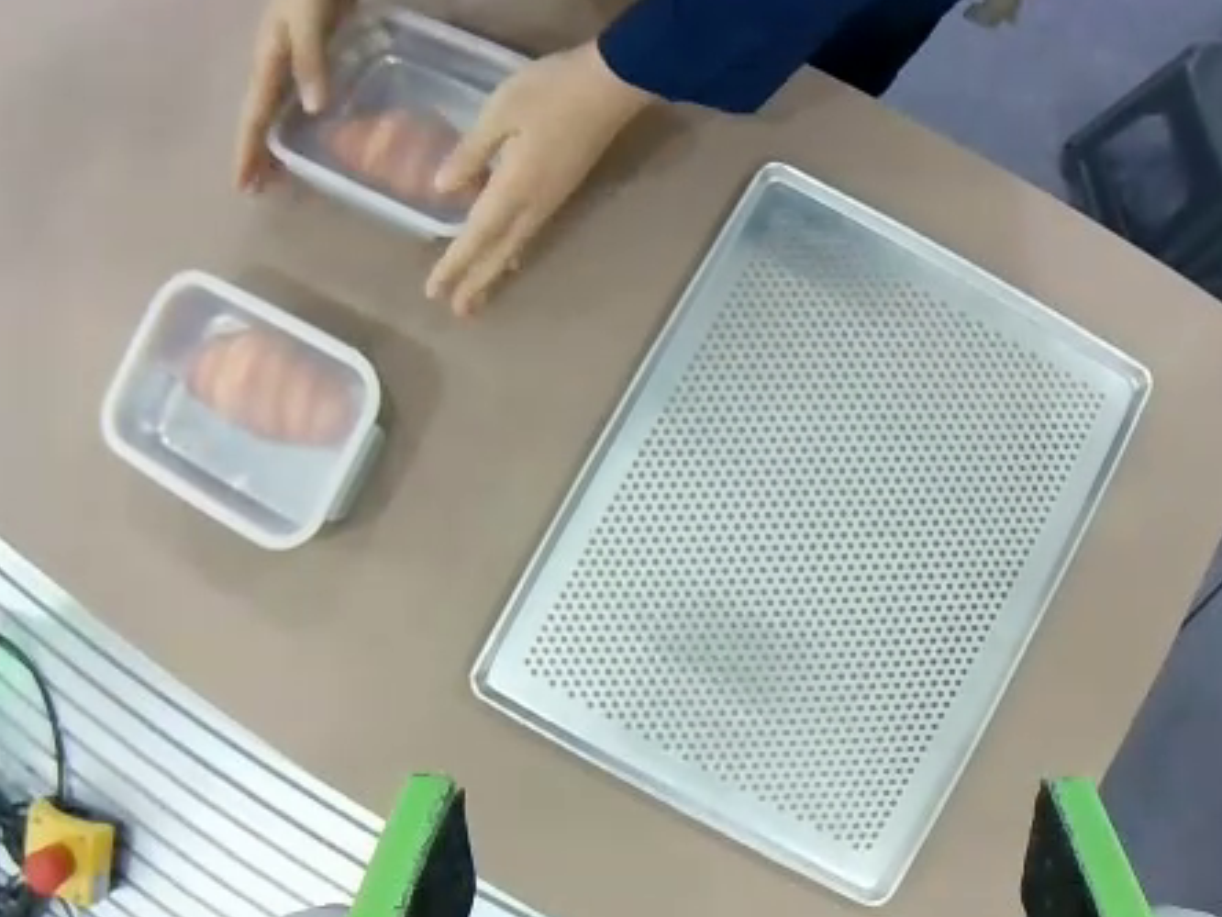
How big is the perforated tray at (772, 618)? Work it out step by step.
Actual span ~ 40.7 cm
Edge pixels: (671, 802), (967, 264)
Apparent span = sqrt((967 - 671)**2 + (802 - 264)**2) = 614 px
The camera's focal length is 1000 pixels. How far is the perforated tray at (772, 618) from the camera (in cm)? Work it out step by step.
Depth = focal length * actual span / apparent span = 1000 * 40.7 / 614 = 66.3 cm
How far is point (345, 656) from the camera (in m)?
0.626
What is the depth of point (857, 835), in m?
0.626
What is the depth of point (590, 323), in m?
0.646
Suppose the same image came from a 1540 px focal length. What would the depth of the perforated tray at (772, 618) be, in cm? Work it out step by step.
Depth = focal length * actual span / apparent span = 1540 * 40.7 / 614 = 102.1 cm
